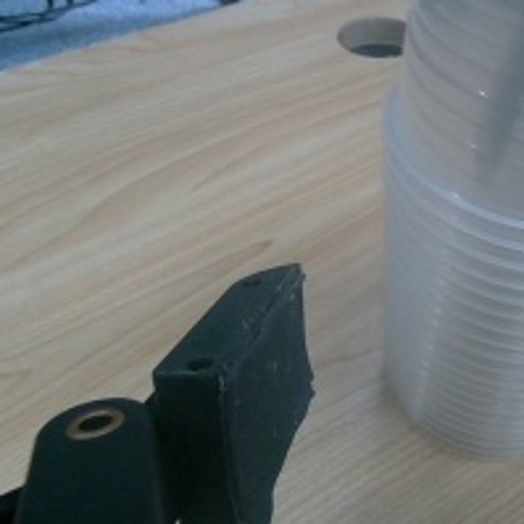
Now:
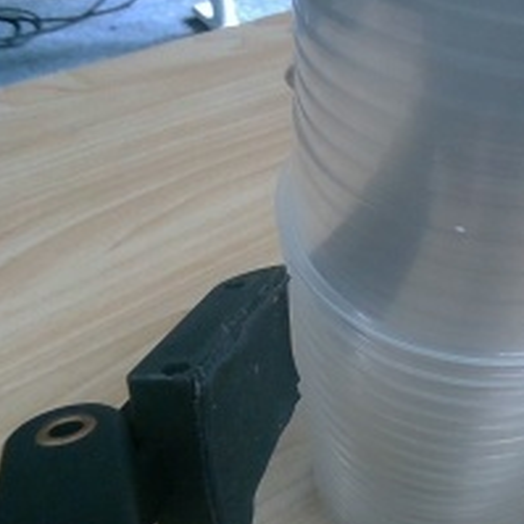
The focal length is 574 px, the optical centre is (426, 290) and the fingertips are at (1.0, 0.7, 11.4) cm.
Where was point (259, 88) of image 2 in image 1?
[313, 47]
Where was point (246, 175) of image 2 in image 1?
[308, 125]
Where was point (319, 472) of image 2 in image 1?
[393, 372]
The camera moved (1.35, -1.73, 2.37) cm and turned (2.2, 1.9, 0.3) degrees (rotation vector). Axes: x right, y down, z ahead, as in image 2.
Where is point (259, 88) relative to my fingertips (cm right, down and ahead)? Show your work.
Match in image 1: (313, 47)
Lens distortion: small
Corrected for the turn = (313, 47) rotated by (-2.2, -1.9, -0.3) degrees = (294, 72)
Disparity in x = 294 - 259 = 35 px
Pixels from centre = 294 - 426 = -132 px
Depth = (focal length × move right - pixels from centre × move ahead) / disparity = (574 × 1.35 - (-132) × 2.37) / 35 = (774.9 - (-312.84)) / 35 = 1087.74 / 35 = 31.1 cm
Right of the camera = (x - centre x) × depth / focal length = (259 - 426) × 31.1 / 574 = -9.0 cm
Down from the camera = (y - centre y) × depth / focal length = (88 - 290) × 31.1 / 574 = -10.9 cm
Offset = (right, down, depth) - fingertips = (-9.0, -10.9, 31.1) - (1.0, 0.7, 11.4) = (-10.0, -11.6, 19.7) cm
Between the fingers? no
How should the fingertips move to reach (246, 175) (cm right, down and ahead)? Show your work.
Match in image 1: (308, 125)
Lens distortion: small
Corrected for the turn = (308, 125) rotated by (-2.2, -1.9, -0.3) degrees = (289, 148)
Disparity in x = 289 - 246 = 43 px
Pixels from centre = 289 - 426 = -137 px
Depth = (focal length × move right - pixels from centre × move ahead) / disparity = (574 × 1.35 - (-137) × 2.37) / 43 = (774.9 - (-324.69)) / 43 = 1099.59 / 43 = 25.6 cm
Right of the camera = (x - centre x) × depth / focal length = (246 - 426) × 25.6 / 574 = -8.0 cm
Down from the camera = (y - centre y) × depth / focal length = (175 - 290) × 25.6 / 574 = -5.1 cm
Offset = (right, down, depth) - fingertips = (-8.0, -5.1, 25.6) - (1.0, 0.7, 11.4) = (-9.0, -5.8, 14.2) cm
Between the fingers? no
